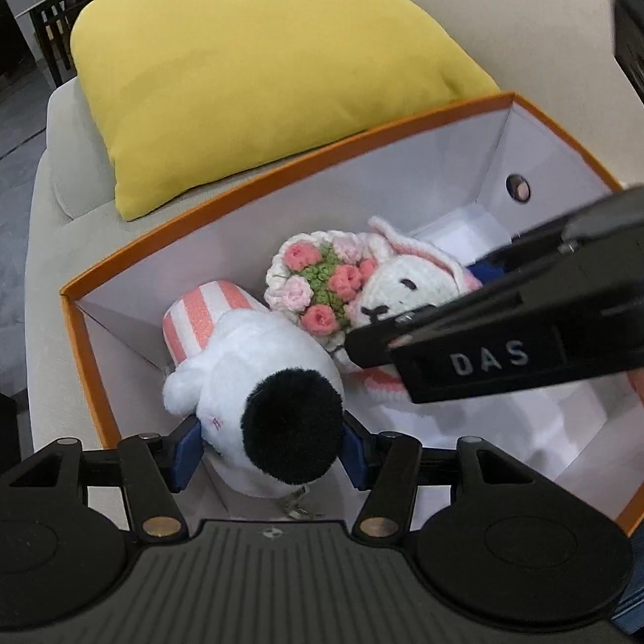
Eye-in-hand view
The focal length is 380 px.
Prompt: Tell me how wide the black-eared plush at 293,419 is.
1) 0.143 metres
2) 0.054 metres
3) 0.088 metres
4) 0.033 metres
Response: 4)

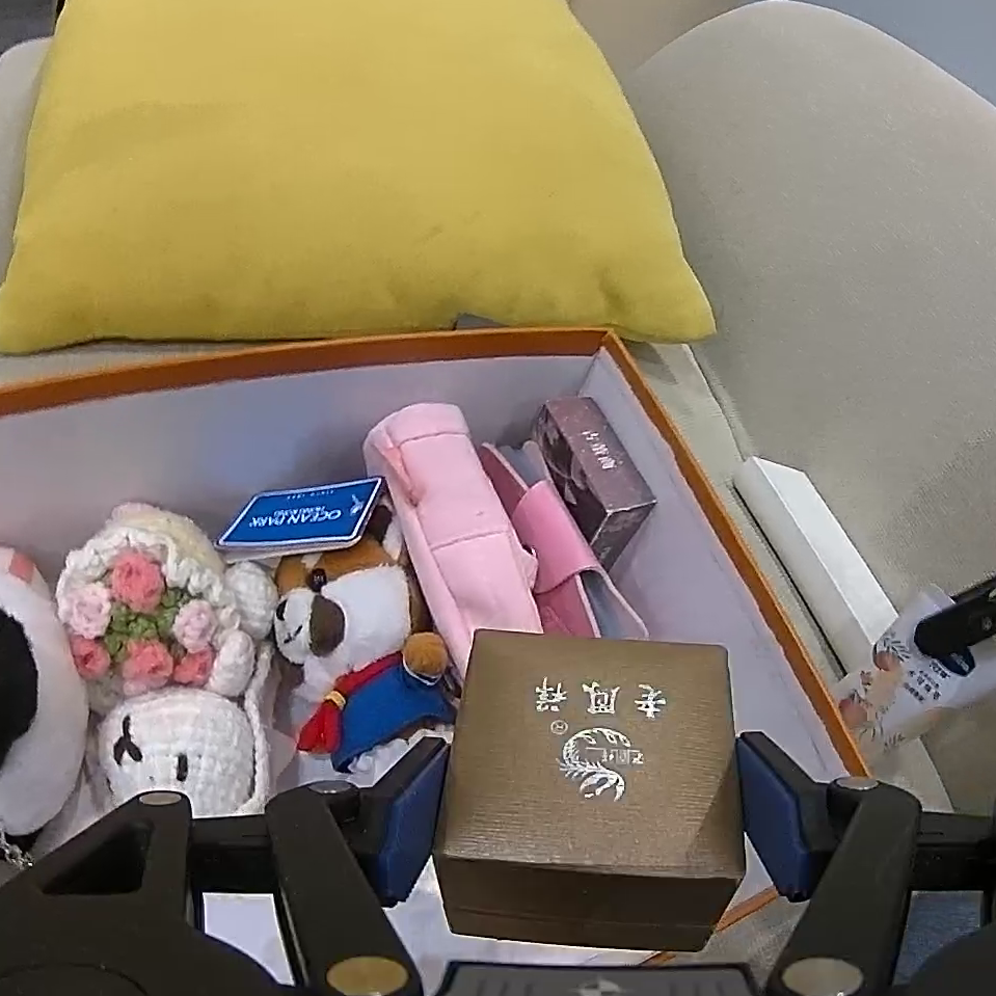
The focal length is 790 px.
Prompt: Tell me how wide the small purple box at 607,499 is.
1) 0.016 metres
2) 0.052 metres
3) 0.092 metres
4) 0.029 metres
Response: 4)

